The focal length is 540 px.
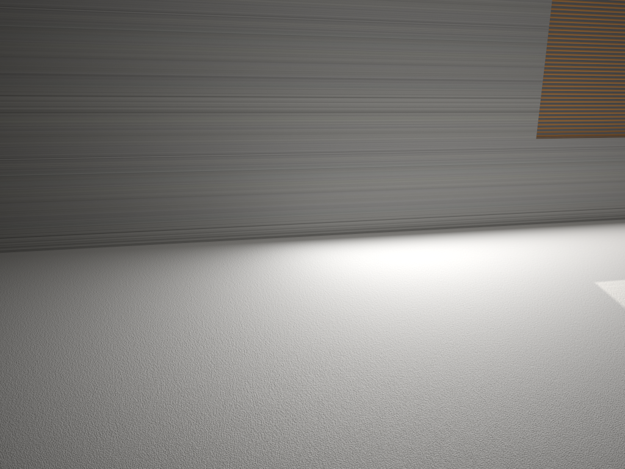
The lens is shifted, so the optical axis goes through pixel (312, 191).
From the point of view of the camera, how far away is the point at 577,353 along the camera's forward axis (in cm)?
230

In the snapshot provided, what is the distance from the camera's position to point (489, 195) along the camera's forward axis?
403 cm

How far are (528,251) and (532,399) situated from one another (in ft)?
5.71

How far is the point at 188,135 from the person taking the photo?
135 inches

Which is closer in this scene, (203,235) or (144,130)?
(144,130)

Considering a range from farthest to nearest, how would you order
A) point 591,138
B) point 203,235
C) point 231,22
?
point 591,138 → point 203,235 → point 231,22

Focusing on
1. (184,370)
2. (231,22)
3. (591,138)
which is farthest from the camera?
(591,138)

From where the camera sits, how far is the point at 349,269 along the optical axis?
10.5 feet

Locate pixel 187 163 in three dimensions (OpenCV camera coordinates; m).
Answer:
(-0.80, -0.18, 3.48)

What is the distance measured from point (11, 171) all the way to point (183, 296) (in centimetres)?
141

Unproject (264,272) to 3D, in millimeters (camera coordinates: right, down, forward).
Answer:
(-277, 470, 3119)

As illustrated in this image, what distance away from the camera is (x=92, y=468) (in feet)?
5.27

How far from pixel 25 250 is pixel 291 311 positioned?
6.11 ft

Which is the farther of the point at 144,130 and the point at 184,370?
the point at 144,130

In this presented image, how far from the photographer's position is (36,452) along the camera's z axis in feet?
5.46

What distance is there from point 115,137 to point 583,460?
2.90 meters

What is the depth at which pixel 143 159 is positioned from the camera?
3413mm

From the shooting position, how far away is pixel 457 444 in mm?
1736

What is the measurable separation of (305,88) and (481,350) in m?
1.99

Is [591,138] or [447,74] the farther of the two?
[591,138]

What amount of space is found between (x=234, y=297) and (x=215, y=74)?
1.44 m

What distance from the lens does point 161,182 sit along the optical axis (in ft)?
11.4

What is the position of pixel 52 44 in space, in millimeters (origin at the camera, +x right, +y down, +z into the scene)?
(-1516, -858, 3149)
